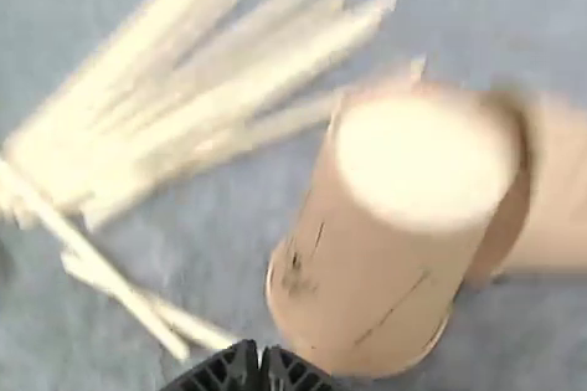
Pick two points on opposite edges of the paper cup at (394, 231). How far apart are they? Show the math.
Actual span ≈ 5.3 cm
Opposite edges: (309, 192), (467, 265)
Span in pixels = √((467 - 309)² + (265 - 192)²) = 174 px
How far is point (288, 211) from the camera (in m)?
0.245
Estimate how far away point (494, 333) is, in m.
0.227
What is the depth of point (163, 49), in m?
0.285
